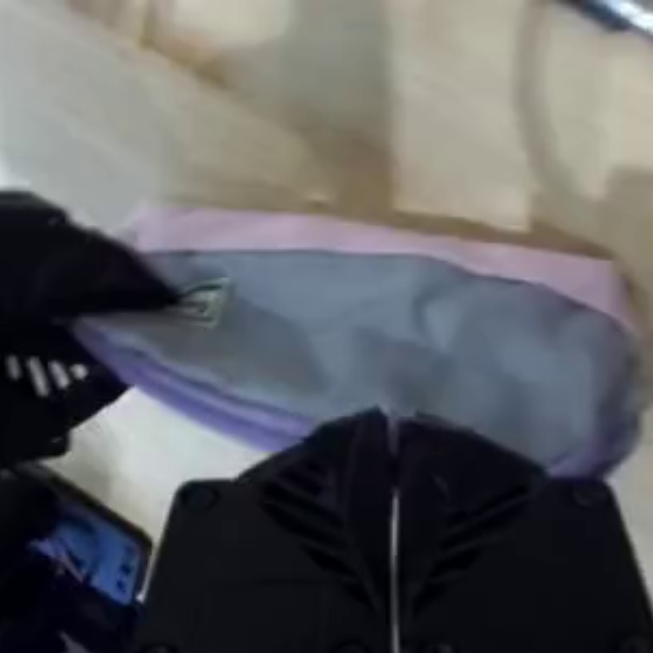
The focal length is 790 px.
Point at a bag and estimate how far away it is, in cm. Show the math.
Pixel: (421, 326)
Edges: (88, 316), (644, 361)
Span in the image = sqrt((644 - 88)**2 + (361 - 316)**2) = 558 px
True span ~ 18.8 cm
Distance from the camera = focal length * true span / span in the image = 790 * 18.8 / 558 = 26.6 cm
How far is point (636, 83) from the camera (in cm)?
24.7
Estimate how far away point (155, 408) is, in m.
0.425
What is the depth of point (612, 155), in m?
0.261
